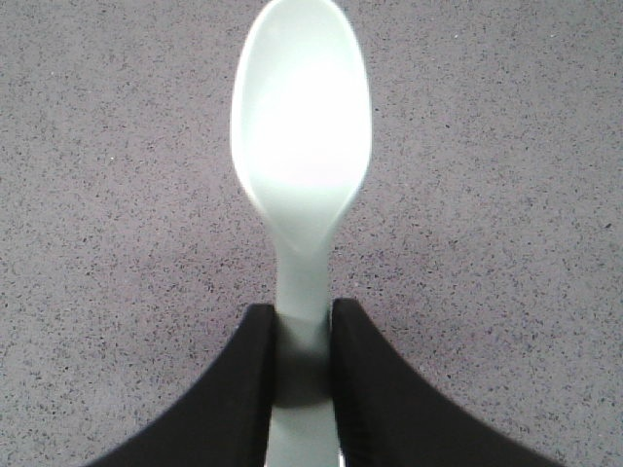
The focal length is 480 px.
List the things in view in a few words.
Pale spoon, dark gripper fingers, speckled grey surface
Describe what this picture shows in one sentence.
A pale, whitish spoon is positioned between two dark gripper fingers above a grey speckled surface.
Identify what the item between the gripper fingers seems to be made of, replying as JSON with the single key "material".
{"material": "plastic"}
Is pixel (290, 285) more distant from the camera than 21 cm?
no
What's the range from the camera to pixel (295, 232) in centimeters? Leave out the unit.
11.0
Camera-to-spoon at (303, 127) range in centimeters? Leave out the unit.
11.0
